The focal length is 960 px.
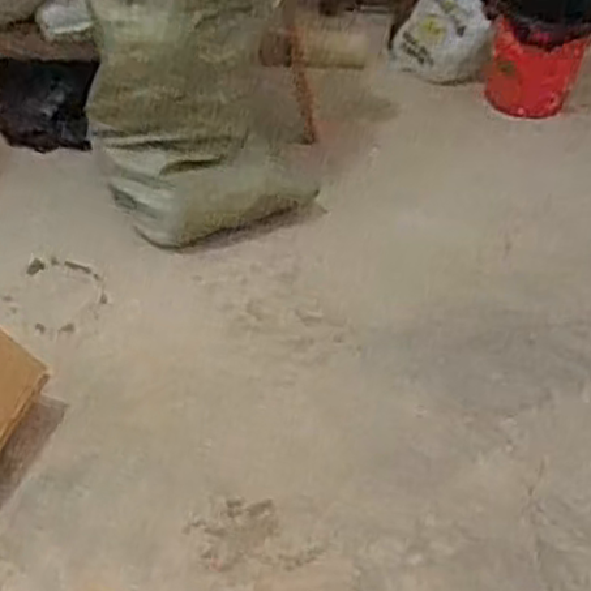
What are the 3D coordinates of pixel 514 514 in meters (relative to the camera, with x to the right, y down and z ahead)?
(0.335, 0.344, 1.548)

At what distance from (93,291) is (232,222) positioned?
309 mm

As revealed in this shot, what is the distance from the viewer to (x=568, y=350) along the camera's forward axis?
1.812 meters

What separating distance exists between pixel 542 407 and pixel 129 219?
817 millimetres

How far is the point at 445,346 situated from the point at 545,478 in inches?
11.66

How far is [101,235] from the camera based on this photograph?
179.4cm

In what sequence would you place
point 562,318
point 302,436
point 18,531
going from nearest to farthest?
point 18,531, point 302,436, point 562,318

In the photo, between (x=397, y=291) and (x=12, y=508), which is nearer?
(x=12, y=508)

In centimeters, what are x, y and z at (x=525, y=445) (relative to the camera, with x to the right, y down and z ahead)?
(37.2, 25.1, 165.2)

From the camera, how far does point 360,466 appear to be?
5.033 feet

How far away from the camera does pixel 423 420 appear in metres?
1.648

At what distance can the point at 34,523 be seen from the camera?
1.396 metres

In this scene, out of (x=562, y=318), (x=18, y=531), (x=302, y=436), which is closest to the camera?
(x=18, y=531)

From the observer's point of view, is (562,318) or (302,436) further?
(562,318)

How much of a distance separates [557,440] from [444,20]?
1091mm

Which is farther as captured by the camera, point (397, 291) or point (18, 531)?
point (397, 291)

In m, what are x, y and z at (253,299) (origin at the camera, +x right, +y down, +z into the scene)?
(-0.080, 0.009, 1.780)

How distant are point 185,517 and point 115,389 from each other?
0.833ft

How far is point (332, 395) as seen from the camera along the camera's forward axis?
5.373 ft

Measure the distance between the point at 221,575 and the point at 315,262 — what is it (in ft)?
2.402

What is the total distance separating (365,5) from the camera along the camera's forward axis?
246.5cm

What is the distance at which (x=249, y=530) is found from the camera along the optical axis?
1431 mm

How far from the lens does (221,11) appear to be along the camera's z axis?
5.607 ft
